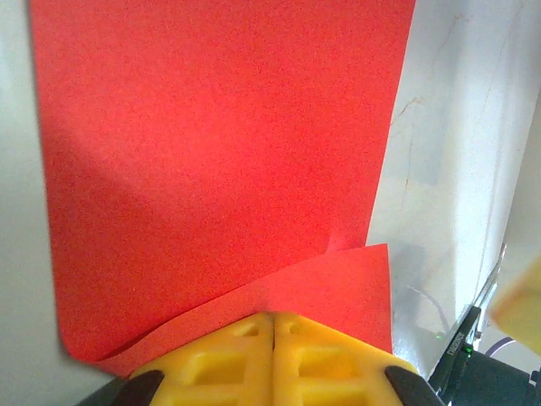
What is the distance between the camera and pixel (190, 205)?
3 in.
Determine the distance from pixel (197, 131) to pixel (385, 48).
3 in.
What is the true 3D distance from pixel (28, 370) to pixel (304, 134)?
3 in.
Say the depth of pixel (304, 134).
4 in.
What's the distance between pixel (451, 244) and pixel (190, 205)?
9 in.
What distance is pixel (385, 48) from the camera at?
4 in.
